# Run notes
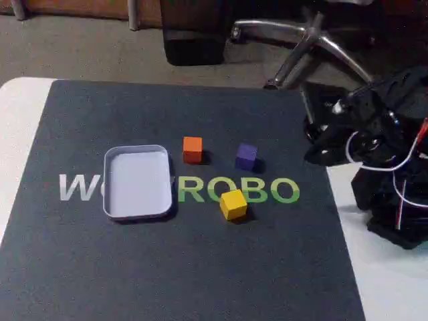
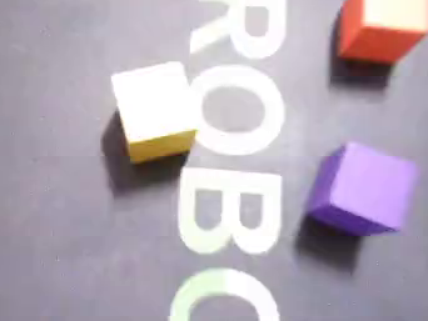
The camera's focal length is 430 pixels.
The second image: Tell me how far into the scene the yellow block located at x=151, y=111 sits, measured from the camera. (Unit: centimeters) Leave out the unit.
15.3

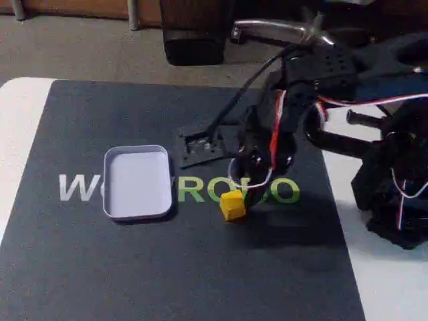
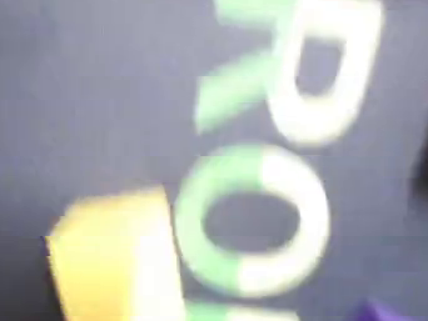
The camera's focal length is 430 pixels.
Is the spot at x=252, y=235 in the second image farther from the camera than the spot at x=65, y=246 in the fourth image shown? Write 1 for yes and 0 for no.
1

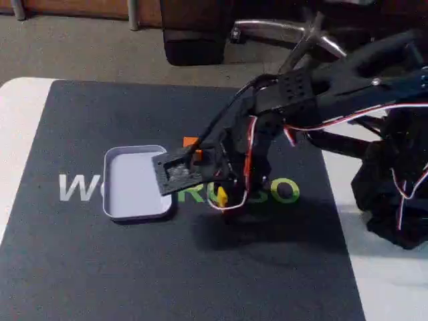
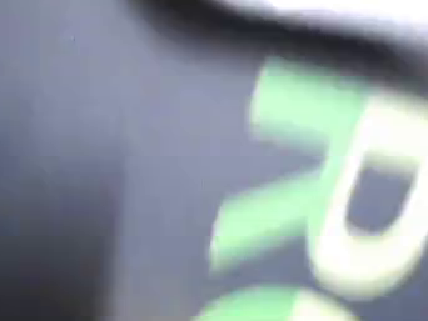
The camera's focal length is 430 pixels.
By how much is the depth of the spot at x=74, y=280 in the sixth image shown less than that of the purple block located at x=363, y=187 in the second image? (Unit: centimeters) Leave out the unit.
7.9

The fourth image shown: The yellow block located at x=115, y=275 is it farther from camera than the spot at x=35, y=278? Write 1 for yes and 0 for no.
0

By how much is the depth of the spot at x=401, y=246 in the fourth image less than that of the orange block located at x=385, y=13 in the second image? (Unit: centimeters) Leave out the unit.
5.7

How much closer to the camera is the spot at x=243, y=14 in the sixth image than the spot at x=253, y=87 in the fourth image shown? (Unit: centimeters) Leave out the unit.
3.4

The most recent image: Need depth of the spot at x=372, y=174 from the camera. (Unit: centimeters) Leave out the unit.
8.7

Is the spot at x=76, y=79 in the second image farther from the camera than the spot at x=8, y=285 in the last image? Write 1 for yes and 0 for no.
1

